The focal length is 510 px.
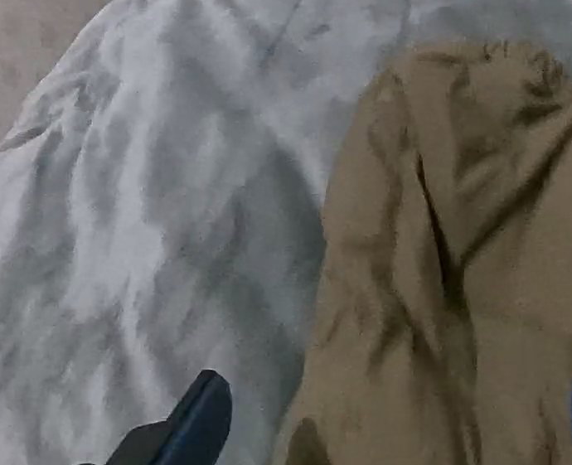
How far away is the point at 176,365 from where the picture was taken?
26.8 centimetres

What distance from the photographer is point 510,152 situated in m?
0.229

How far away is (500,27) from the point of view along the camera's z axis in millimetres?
393

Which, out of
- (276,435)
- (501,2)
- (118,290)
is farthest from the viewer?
(501,2)

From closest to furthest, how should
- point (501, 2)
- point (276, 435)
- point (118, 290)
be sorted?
point (276, 435)
point (118, 290)
point (501, 2)

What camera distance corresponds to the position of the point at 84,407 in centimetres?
26.6

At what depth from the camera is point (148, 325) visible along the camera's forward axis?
0.945 ft

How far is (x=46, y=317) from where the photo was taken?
31.5cm

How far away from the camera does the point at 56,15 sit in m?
1.352

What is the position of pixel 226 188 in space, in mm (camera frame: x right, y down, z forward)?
(-39, -29, 335)

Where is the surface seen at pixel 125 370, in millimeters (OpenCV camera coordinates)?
(-93, 76, 274)

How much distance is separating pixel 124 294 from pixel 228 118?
151mm

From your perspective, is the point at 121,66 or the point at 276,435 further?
the point at 121,66

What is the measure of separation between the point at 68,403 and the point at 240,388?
0.359 feet

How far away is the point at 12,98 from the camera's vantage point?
1.243 meters

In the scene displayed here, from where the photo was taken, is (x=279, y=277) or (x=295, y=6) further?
(x=295, y=6)

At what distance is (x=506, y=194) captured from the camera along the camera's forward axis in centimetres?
22.3

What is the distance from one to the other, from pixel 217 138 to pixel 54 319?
0.556ft

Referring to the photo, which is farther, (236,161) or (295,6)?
(295,6)

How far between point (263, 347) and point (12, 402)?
0.567 feet

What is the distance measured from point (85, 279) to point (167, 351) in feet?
0.298

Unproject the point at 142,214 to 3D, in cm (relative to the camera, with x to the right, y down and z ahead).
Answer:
(-9.9, -1.3, 34.3)

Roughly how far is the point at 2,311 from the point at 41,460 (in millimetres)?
123
